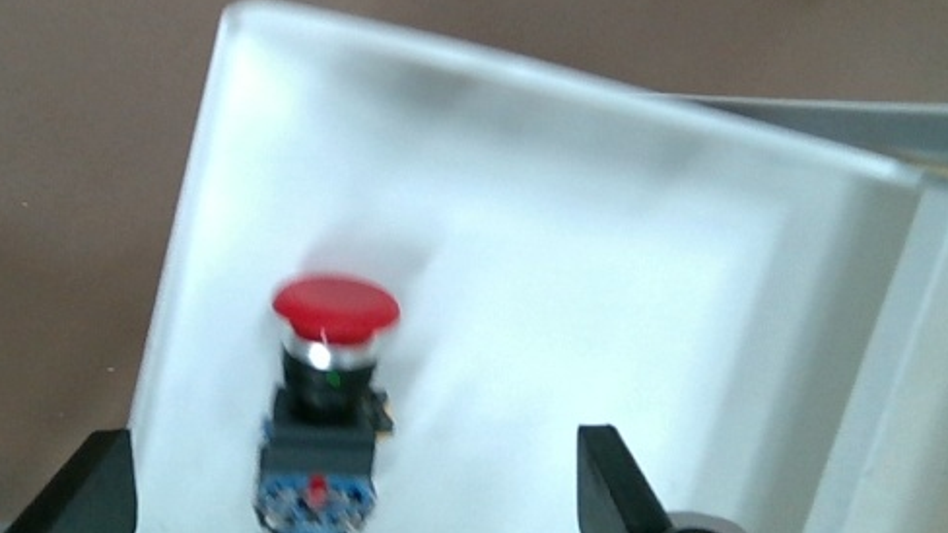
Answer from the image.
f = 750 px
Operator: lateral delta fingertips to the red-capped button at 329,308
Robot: Left: 0.5 inches.
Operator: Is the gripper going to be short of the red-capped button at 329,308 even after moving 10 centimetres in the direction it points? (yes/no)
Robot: No.
